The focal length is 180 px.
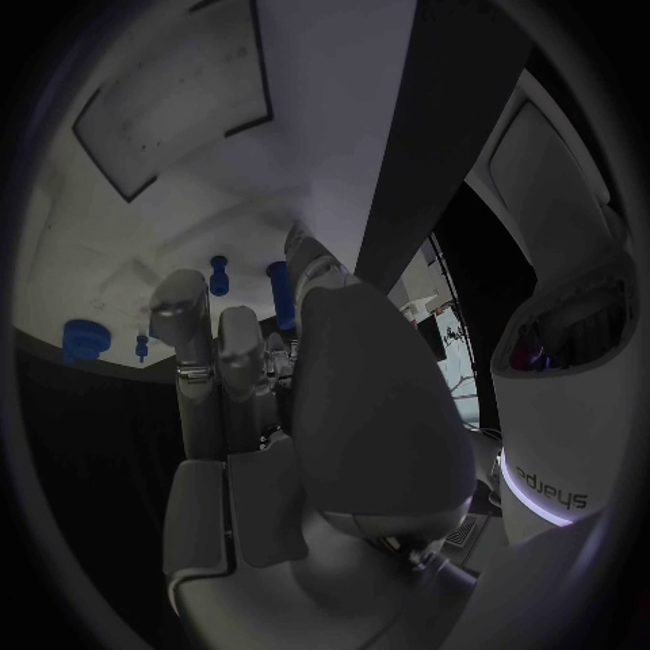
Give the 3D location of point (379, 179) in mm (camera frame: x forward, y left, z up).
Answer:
(112, -43, 84)

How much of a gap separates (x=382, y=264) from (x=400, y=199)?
0.342ft

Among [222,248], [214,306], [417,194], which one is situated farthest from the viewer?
[214,306]

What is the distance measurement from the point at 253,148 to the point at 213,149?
20mm

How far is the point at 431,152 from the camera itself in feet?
0.320

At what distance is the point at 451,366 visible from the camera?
3.053m

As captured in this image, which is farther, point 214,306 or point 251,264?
point 214,306

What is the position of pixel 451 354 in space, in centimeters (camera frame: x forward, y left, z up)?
(305.1, -259.8, -47.3)

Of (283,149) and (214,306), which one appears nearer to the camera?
(283,149)

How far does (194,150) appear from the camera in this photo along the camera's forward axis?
0.057 metres

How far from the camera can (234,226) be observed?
0.330ft

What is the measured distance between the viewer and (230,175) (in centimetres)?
7.6

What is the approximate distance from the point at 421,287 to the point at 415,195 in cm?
167.7

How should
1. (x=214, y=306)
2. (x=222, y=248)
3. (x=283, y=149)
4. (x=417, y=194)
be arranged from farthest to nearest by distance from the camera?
(x=214, y=306)
(x=417, y=194)
(x=222, y=248)
(x=283, y=149)

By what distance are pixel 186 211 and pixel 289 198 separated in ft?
0.204

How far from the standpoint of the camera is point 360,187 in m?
0.114

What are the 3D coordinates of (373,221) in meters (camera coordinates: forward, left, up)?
(0.152, -0.048, 0.075)

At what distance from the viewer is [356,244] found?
0.575 ft

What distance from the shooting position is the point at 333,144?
0.081 metres

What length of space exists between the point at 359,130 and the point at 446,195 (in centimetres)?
13.0

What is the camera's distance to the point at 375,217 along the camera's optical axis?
0.486 feet

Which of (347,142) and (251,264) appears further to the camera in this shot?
(251,264)
